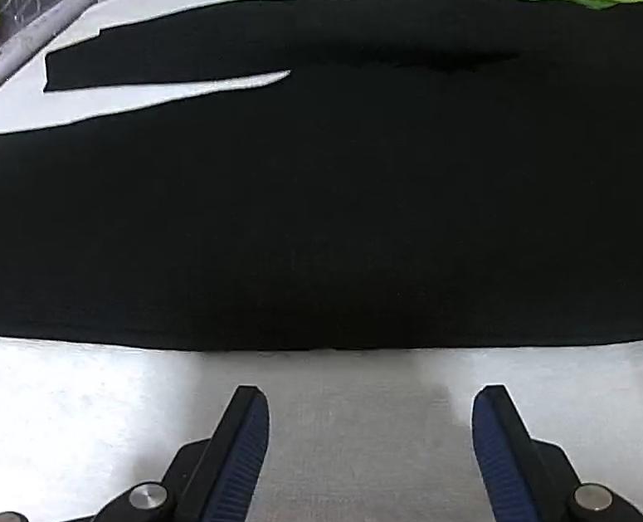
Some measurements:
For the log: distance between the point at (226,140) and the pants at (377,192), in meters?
0.091 meters

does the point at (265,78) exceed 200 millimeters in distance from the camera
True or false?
true

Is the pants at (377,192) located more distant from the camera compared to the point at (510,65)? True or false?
false

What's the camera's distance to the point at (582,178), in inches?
8.4 inches

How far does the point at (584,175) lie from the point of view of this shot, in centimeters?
21.4 centimeters

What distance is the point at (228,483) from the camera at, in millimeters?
88 millimeters

